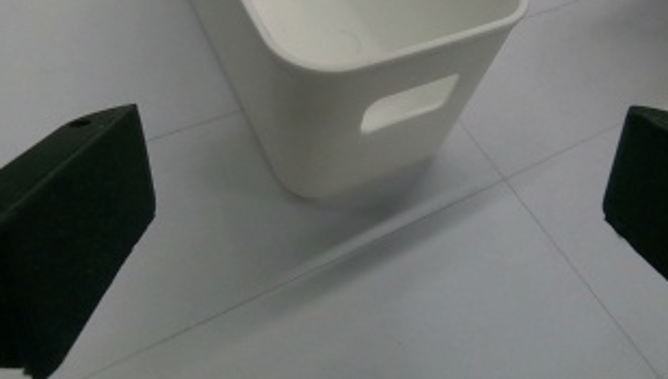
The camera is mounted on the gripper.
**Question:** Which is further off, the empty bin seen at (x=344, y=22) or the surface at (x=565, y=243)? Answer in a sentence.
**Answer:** The empty bin seen at (x=344, y=22) is the more distant one.

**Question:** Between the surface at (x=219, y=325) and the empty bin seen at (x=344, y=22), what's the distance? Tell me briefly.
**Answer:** About 18cm, straight-line.

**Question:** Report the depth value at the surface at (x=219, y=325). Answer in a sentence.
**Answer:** The camera is 19cm from the surface at (x=219, y=325).

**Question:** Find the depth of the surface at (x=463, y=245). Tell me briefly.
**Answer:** Looks like 21cm.

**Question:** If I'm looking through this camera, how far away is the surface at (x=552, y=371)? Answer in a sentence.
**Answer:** That's 19cm.

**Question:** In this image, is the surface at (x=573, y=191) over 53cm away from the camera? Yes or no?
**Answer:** No.

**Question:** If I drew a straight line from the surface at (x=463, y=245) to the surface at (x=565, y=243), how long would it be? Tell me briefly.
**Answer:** Around 5cm, point to point.

